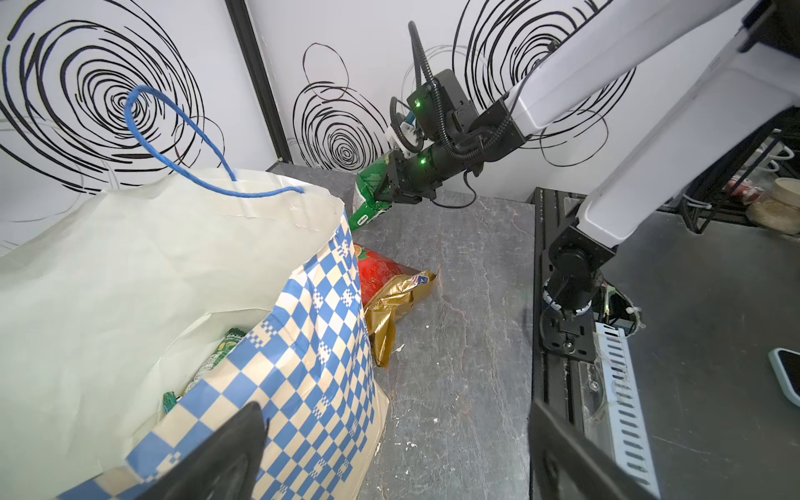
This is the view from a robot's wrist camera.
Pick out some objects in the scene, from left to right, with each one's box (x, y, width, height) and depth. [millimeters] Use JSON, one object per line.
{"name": "blue checkered paper bag", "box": [14, 176, 374, 324], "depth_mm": 322}
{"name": "red and gold snack bag", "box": [355, 245, 81, 122], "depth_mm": 430}

